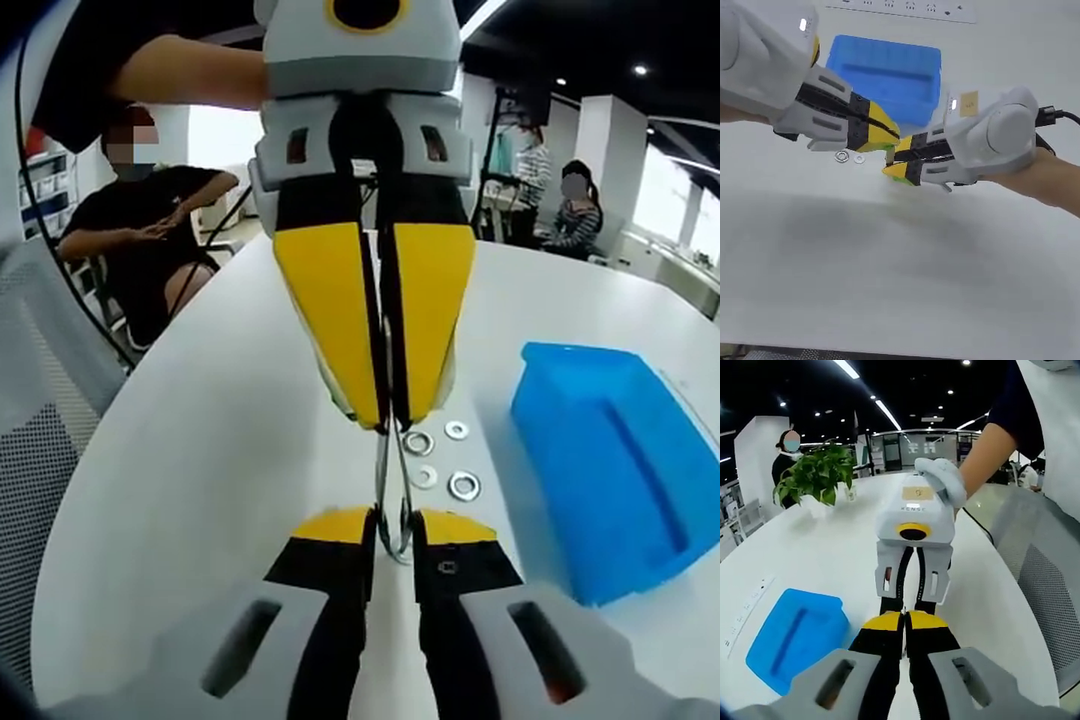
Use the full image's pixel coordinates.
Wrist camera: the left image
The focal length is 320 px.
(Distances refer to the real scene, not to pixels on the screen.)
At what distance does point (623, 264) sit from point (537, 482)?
3.565 meters

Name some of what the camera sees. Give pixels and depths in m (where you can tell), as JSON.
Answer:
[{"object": "worktop", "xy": [184, 495], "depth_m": 0.147}, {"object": "blue container", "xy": [563, 402], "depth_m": 0.142}, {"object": "thin metal tweezers", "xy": [390, 484]}]

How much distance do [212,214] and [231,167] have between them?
0.875m

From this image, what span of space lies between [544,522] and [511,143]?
1.852 meters

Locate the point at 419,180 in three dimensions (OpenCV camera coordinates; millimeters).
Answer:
(15, -51, 78)

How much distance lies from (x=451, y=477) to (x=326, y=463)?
0.071m

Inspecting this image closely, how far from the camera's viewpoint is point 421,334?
0.064 metres

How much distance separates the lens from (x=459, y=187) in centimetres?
8.1

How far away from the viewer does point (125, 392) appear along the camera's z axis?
0.209 meters

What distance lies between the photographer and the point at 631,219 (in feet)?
8.612

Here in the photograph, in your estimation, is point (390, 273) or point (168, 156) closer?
point (390, 273)

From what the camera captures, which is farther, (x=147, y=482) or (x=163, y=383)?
(x=163, y=383)

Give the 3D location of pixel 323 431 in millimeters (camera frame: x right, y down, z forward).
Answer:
(-23, 44, 193)

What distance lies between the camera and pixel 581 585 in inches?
3.78

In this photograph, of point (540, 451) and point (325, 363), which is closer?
point (325, 363)

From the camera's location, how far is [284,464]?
0.563 feet

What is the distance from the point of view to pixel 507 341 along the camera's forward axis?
28.8cm

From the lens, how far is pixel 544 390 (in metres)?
0.161
